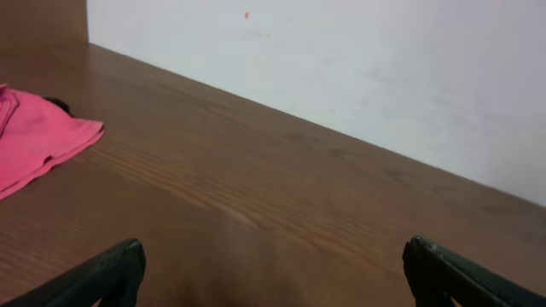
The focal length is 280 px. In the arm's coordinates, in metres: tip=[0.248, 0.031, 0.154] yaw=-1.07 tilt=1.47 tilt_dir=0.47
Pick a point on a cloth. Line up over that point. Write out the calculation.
Cloth: at (46, 136)
Going straight down, the gripper lands: below the picture
Error right in the picture ≈ -0.243 m
Error up in the picture ≈ 0.235 m
Picture right, in the arm's axes = (cos(yaw), sin(yaw)) = (cos(-1.07), sin(-1.07)) = (0.480, -0.877)
Picture up, in the arm's axes = (-sin(yaw), cos(yaw)) = (0.877, 0.480)
Move = error right * picture right + error up * picture up = -0.243 * (0.480, -0.877) + 0.235 * (0.877, 0.480) = (0.089, 0.326) m
New position = tip + move = (0.248, 0.031) + (0.089, 0.326) = (0.337, 0.357) m
Length of the move = sqrt(0.089^2 + 0.326^2) = 0.338 m
Lined up before the move (within 0.02 m)? 0.338 >= 0.02, so no
